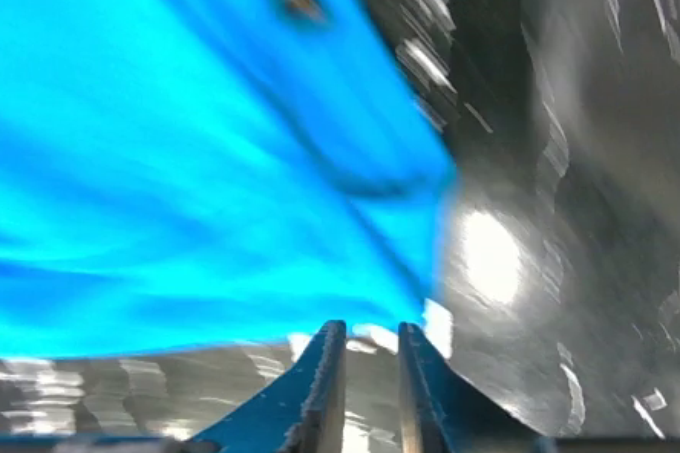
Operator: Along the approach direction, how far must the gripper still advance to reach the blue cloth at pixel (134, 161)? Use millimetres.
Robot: 87 mm in the pointing direction.
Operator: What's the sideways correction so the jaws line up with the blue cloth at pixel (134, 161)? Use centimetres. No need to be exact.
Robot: Roughly 9 cm left.
